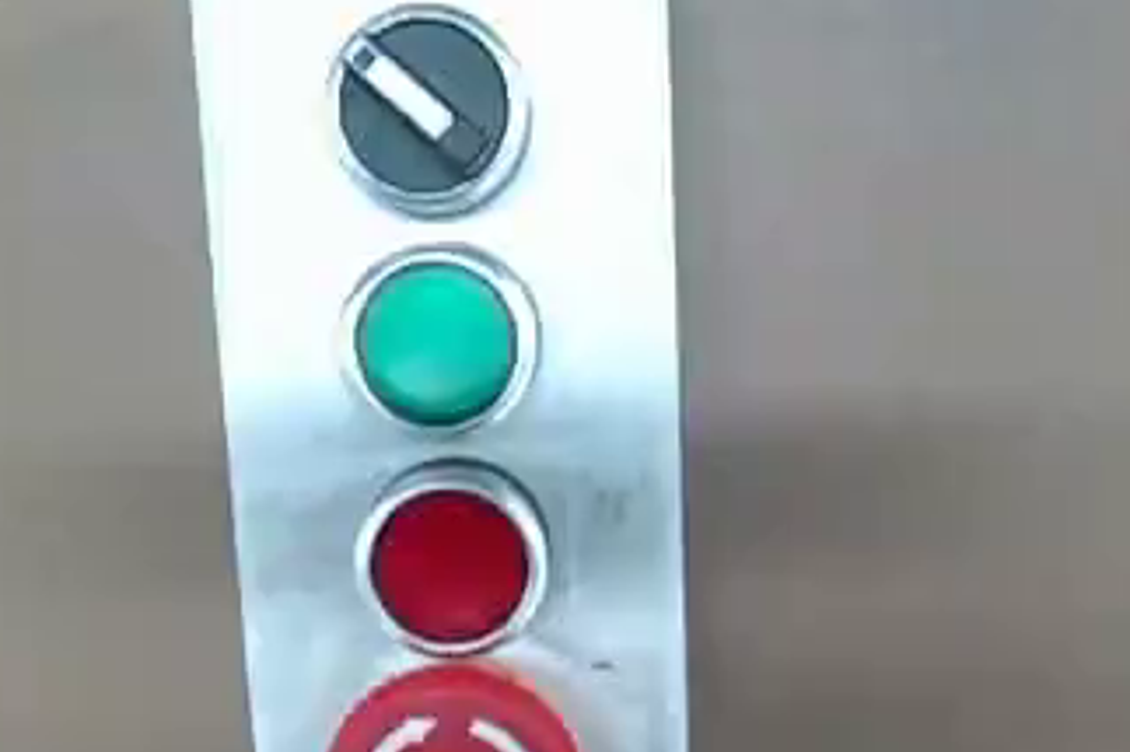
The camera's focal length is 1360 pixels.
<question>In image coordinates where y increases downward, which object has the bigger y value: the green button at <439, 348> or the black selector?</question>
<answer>the green button</answer>
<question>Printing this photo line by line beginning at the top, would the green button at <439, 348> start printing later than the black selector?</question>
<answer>yes</answer>
